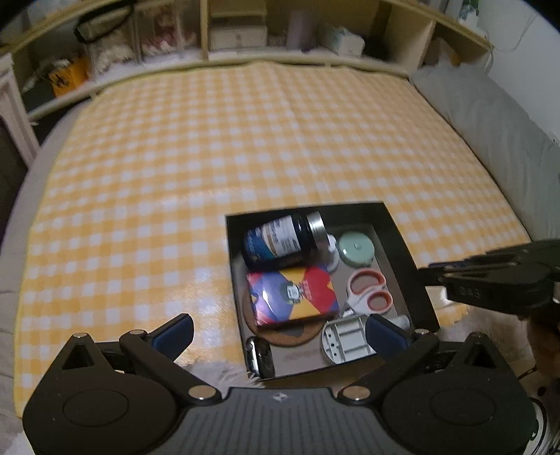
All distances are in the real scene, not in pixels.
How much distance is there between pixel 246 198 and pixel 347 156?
0.687 ft

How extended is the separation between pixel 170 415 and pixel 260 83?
0.648 m

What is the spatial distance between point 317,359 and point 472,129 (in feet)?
2.309

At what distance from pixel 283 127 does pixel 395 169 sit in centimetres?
22.9

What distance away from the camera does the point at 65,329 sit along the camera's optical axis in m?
0.236

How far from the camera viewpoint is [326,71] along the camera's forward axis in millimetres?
593

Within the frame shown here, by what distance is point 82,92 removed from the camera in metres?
0.475

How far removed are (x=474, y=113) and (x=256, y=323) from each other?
2.513ft

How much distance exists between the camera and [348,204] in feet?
1.004

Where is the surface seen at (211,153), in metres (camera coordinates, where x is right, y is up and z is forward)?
(-0.116, 0.173, 0.410)

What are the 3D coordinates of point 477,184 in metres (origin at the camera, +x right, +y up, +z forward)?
(0.467, 0.168, 0.471)

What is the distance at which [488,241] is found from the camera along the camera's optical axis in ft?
1.264

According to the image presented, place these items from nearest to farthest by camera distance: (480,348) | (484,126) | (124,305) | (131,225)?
(480,348), (124,305), (131,225), (484,126)

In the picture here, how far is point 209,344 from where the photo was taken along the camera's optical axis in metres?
0.264

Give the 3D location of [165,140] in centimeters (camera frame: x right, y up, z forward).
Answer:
(-20.6, 20.9, 41.0)

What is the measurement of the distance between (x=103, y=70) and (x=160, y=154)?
488 mm

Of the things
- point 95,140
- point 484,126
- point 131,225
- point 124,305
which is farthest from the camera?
point 484,126

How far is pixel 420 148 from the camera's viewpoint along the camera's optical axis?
1.608ft

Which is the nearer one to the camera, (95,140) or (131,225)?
(131,225)

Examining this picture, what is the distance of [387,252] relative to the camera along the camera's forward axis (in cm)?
31.3

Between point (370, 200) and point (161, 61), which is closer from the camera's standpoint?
point (370, 200)

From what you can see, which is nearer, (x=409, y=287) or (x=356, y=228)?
(x=409, y=287)

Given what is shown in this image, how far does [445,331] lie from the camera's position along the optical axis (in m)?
0.221
